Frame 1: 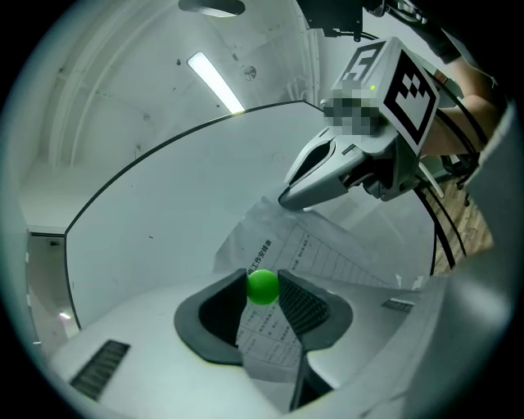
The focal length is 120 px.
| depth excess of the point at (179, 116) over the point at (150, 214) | 53.6 inches. |
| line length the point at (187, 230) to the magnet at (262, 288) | 6.5 inches. |
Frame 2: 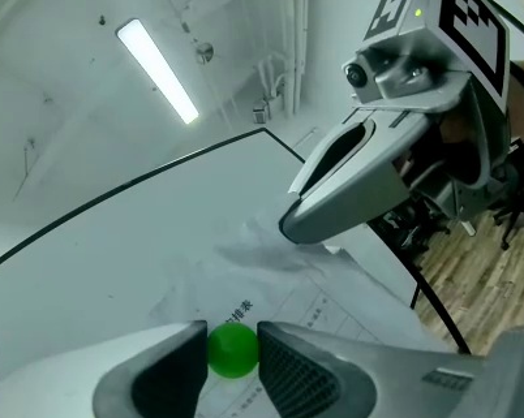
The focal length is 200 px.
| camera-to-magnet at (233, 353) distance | 3.1 inches. |
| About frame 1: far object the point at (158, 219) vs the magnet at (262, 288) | The point at (158, 219). |
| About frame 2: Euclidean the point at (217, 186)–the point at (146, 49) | 58.1 inches. |
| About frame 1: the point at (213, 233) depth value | 7.8 inches. |
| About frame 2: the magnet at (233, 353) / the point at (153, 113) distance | 116.9 inches. |
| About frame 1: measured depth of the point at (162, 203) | 8.4 inches. |
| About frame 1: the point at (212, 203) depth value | 8.7 inches. |
